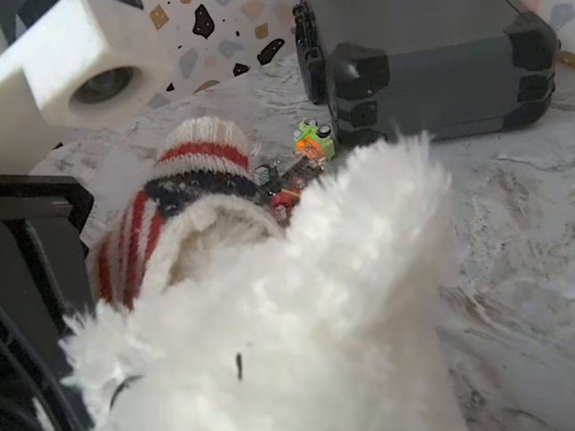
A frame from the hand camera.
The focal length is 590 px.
### Which is nearest the camera out of the spot at pixel x=67, y=30 and the spot at pixel x=59, y=307?
The spot at pixel x=67, y=30, by the look of it.

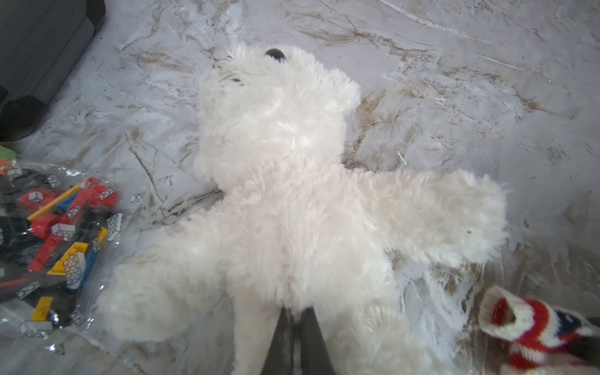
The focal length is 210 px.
### Which is nearest the camera out of the spot at pixel x=273, y=356 and the spot at pixel x=277, y=168?
The spot at pixel x=273, y=356, by the look of it.

